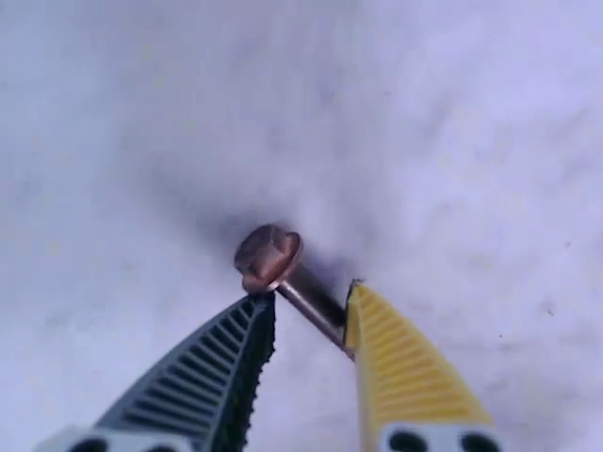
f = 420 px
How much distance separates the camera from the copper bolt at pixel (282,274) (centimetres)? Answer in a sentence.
The distance from the camera to the copper bolt at pixel (282,274) is 11.4 centimetres.
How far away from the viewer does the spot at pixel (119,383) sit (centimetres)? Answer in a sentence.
Along the camera's viewing axis, the spot at pixel (119,383) is 14.1 centimetres out.
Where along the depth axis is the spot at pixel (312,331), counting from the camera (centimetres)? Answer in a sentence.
The spot at pixel (312,331) is at a depth of 13.7 centimetres.
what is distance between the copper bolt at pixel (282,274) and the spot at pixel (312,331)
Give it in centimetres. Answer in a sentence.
The distance from the copper bolt at pixel (282,274) to the spot at pixel (312,331) is 3.2 centimetres.
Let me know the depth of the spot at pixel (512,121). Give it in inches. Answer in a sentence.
The z-distance from the camera to the spot at pixel (512,121) is 4.5 inches.
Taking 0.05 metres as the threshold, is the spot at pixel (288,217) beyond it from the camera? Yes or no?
yes
